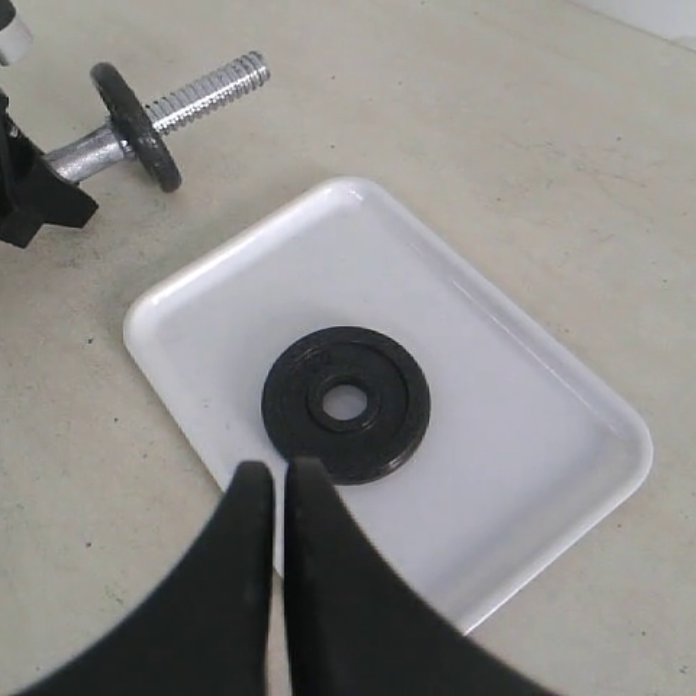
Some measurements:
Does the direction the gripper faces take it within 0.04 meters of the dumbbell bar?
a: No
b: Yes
a: No
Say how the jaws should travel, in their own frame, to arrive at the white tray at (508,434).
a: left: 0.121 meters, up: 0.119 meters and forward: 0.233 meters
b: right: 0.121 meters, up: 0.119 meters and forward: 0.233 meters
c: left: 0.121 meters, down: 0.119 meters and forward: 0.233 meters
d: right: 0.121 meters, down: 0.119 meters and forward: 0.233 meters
d: right: 0.121 meters, down: 0.119 meters and forward: 0.233 meters
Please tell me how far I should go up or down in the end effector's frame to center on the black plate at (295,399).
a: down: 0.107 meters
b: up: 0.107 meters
a: down: 0.107 meters
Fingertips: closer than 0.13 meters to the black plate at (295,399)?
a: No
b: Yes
a: No
